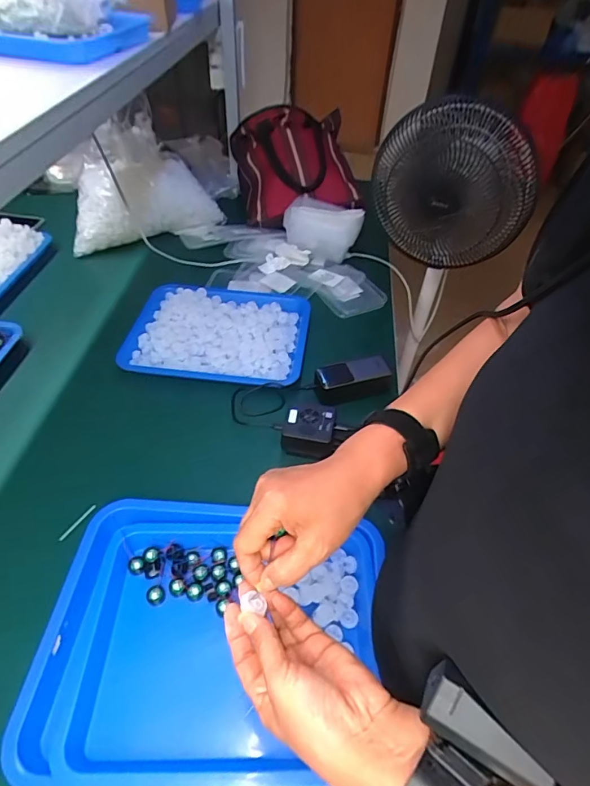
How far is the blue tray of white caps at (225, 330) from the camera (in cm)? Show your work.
Opposite edges: (132, 327), (306, 343)
Physical span ≈ 33.0 cm
Apparent span = √((306 − 132)² + (343 − 327)²) = 175 px
Focal length ≈ 450 px
Depth = focal length × physical span ÷ apparent span = 450 × 33.0 ÷ 175 = 84.9 cm
